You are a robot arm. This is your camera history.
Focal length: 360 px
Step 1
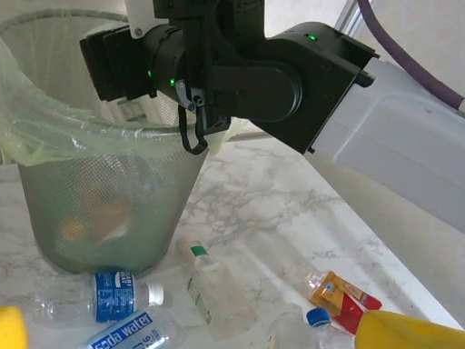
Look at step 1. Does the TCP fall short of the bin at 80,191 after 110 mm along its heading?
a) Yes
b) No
a) Yes

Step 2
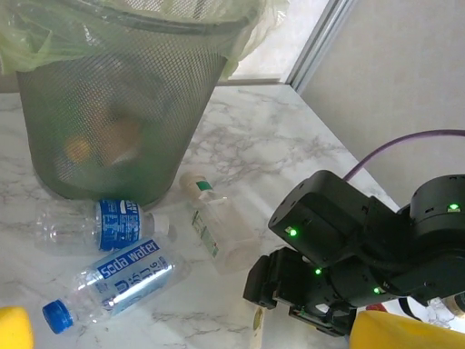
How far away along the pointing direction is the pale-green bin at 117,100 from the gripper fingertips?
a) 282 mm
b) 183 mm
a) 282 mm

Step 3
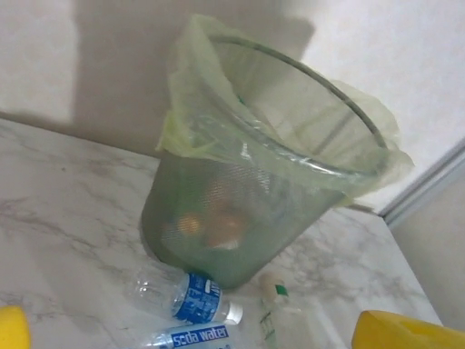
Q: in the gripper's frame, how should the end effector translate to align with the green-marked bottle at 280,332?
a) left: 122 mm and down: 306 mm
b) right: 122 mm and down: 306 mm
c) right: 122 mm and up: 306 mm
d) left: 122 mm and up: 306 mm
b) right: 122 mm and down: 306 mm

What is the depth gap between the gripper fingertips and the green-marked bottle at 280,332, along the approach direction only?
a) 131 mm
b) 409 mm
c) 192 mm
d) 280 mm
d) 280 mm

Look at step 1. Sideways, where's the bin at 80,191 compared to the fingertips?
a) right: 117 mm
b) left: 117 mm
b) left: 117 mm

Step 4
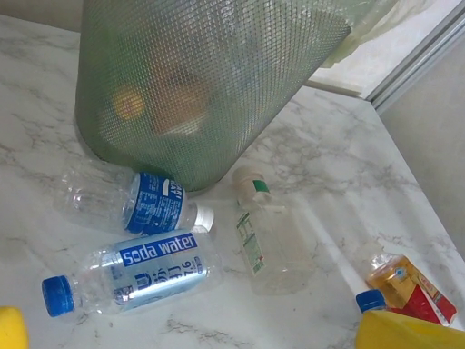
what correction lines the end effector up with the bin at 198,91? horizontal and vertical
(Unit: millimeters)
right: 4 mm and up: 17 mm

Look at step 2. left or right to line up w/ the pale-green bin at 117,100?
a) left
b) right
a) left

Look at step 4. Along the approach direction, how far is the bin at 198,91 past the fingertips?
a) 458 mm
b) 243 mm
b) 243 mm

